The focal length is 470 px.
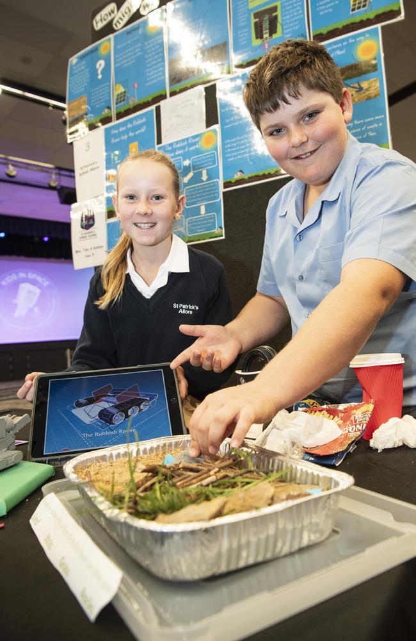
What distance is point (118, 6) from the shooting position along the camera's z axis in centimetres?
227

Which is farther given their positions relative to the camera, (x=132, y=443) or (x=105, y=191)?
(x=105, y=191)

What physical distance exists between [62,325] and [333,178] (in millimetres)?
8664

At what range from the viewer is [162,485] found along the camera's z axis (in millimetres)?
533

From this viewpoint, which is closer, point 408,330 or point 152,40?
point 408,330

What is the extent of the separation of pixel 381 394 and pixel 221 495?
52 cm

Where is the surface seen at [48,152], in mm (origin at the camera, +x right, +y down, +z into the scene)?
(-1894, -1993, 5547)

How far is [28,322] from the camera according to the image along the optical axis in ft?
28.8

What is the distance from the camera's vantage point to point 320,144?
103cm

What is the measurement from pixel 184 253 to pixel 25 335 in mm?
7962

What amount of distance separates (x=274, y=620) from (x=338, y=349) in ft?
1.26

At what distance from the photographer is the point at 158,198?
1463mm

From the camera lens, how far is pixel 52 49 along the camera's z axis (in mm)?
3500

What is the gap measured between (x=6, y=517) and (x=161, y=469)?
27cm

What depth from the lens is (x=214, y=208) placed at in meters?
1.89

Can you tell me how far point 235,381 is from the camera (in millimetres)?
1895

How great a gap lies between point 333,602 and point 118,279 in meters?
1.23

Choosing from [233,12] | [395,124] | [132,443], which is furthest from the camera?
[395,124]

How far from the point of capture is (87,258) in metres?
2.36

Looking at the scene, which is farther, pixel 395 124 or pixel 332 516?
pixel 395 124

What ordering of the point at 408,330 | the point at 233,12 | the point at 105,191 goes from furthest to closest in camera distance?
the point at 105,191
the point at 233,12
the point at 408,330

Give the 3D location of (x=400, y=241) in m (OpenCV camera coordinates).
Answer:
(0.34, -0.14, 0.83)

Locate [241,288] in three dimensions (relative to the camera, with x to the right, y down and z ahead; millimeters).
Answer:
(134, -129, 1865)
